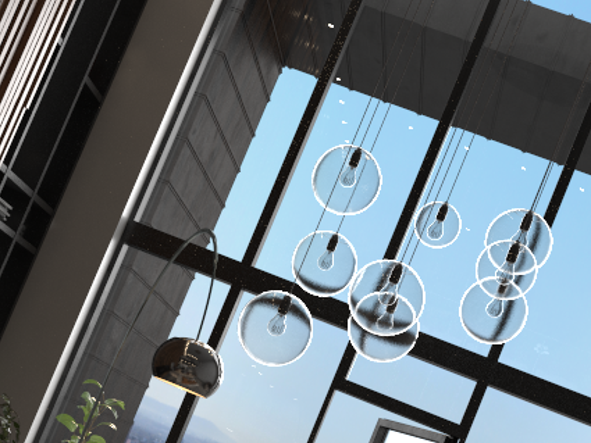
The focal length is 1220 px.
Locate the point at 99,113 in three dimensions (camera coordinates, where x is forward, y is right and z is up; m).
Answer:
(8.20, -1.30, 0.71)

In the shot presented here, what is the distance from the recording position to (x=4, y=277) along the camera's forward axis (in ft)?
26.0

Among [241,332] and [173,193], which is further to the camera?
[173,193]

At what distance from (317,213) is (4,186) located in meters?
2.04

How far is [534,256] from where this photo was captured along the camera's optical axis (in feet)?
13.3

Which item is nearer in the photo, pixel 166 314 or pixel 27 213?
pixel 27 213

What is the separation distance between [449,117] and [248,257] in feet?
5.27

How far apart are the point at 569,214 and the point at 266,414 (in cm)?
236

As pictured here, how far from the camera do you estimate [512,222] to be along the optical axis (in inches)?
160

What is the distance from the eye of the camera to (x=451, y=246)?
26.4 ft

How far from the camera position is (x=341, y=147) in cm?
420

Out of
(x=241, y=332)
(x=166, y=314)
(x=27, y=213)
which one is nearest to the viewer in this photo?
(x=241, y=332)

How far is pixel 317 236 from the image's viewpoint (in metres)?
4.42

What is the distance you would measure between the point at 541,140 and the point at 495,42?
2.43 ft

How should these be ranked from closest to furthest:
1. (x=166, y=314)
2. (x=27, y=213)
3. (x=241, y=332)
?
(x=241, y=332)
(x=27, y=213)
(x=166, y=314)

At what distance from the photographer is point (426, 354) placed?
7.78m

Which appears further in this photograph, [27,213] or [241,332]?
[27,213]

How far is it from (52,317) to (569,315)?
3.35 metres

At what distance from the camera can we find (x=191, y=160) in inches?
329

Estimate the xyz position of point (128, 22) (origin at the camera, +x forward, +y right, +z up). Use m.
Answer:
(8.30, -1.11, 1.30)

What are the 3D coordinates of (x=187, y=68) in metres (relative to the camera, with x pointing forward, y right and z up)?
(8.28, -0.72, 1.00)

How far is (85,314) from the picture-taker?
26.2 ft

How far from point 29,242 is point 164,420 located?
1.46m
